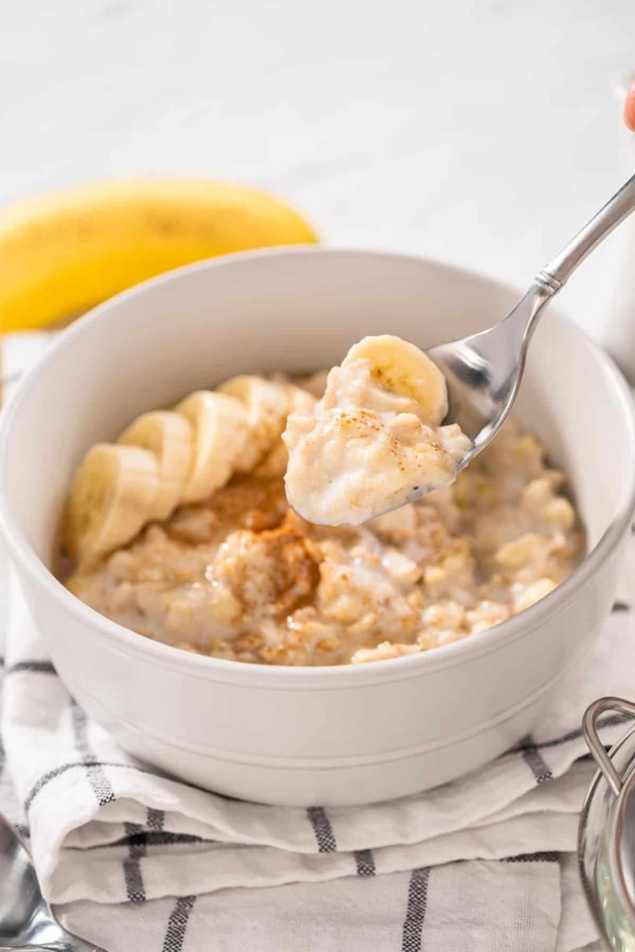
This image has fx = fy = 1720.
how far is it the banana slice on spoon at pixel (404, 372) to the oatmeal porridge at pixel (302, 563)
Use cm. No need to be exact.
Around 5 cm

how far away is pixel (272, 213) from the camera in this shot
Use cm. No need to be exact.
Around 52 cm

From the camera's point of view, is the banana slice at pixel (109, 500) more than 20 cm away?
Yes

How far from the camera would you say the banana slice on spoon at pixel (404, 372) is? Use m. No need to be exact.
Around 0.38 m

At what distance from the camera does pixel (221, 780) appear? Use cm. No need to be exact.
Around 37 cm

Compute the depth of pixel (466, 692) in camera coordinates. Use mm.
Around 350 mm

